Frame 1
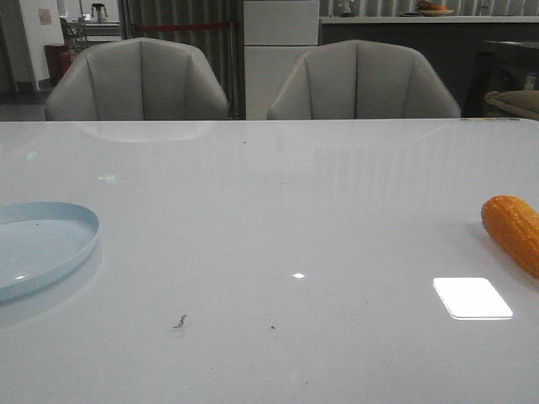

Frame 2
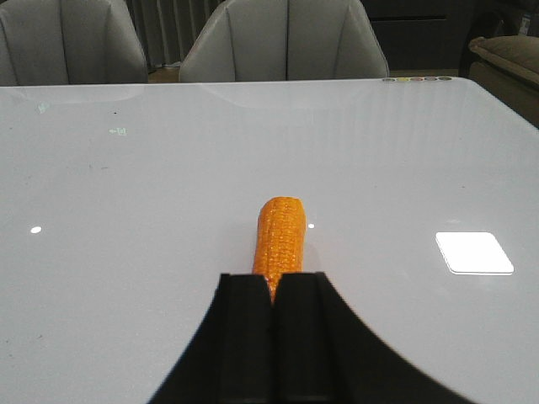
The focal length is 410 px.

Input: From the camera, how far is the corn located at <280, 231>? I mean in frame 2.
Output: 13.4 in.
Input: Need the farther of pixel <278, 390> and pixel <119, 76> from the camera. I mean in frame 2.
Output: Pixel <119, 76>.
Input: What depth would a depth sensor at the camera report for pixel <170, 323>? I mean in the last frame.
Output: 12.6 in.
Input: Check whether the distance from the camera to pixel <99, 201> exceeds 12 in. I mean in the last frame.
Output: Yep.
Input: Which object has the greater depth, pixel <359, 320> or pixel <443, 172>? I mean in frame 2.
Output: Pixel <443, 172>.
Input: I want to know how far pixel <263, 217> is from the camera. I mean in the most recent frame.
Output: 14.4 in.
